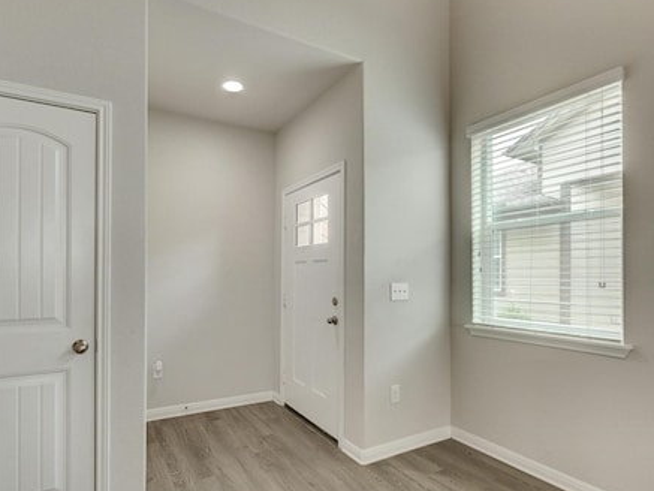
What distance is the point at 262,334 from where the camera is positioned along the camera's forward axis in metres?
3.60

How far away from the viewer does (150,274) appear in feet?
10.0

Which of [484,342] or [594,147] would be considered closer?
[594,147]

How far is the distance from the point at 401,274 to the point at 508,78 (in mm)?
1469

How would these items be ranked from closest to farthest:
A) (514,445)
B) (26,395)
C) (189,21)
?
1. (26,395)
2. (189,21)
3. (514,445)

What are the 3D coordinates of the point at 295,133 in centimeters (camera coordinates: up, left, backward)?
(99, 31, -345)

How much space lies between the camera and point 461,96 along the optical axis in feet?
9.98

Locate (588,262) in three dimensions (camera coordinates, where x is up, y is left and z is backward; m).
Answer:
(-0.11, -1.44, -2.28)

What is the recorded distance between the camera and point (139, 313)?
1718 mm

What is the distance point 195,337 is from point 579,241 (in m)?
2.90

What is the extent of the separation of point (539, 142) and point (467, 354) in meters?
1.49

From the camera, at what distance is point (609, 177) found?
2232 mm

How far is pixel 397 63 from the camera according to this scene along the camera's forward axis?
112 inches

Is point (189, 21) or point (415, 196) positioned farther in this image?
point (415, 196)

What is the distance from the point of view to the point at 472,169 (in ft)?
9.60

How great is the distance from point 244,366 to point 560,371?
97.5 inches

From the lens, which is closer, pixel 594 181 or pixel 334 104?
pixel 594 181

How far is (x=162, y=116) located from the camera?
10.5ft

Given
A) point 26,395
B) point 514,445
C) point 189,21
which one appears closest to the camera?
point 26,395

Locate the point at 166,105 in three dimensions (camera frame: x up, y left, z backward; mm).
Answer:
(1176, 1381, -3123)

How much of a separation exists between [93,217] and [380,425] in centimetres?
220

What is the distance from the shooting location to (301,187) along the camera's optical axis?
3322 millimetres

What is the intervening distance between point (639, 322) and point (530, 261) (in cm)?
65
